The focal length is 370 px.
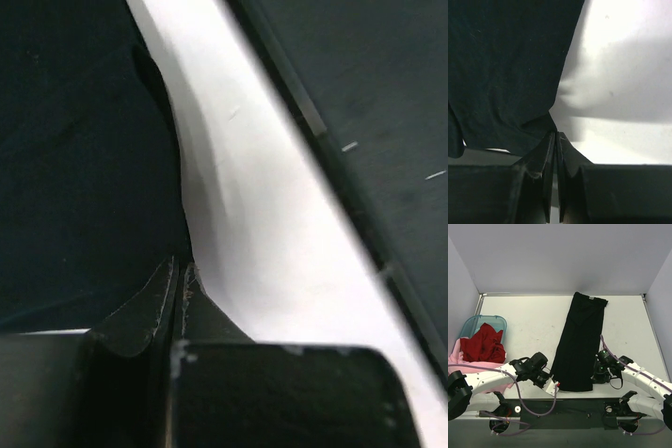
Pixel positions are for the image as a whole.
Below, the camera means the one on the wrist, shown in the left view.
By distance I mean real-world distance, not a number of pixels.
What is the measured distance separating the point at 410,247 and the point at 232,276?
7.7 cm

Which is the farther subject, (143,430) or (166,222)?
(166,222)

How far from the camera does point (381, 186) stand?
0.157 m

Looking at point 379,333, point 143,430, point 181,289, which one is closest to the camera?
point 143,430

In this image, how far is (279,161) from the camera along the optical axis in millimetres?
163

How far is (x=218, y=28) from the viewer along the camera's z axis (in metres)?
0.156

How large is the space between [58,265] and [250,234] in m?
0.100

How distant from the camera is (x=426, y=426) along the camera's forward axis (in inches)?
6.95

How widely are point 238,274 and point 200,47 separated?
10.3 centimetres

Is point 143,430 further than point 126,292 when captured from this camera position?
No

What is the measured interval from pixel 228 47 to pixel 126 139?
5.9 cm

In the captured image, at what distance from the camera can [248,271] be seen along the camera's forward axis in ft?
0.573

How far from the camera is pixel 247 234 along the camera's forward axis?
171 millimetres

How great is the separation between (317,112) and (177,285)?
9.2cm

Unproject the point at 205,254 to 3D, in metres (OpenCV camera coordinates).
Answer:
(-0.009, 0.015, 0.176)

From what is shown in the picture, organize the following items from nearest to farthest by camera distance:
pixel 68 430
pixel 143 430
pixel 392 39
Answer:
pixel 68 430
pixel 143 430
pixel 392 39

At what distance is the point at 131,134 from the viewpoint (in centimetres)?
16.6

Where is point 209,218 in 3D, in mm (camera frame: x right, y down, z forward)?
(-7, -3, 172)

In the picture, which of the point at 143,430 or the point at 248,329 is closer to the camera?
the point at 143,430

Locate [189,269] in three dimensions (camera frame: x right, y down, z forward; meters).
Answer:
(-0.012, 0.016, 0.131)

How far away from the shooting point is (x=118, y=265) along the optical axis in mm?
180

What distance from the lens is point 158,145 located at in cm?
16.5

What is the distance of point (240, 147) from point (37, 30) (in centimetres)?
10.7
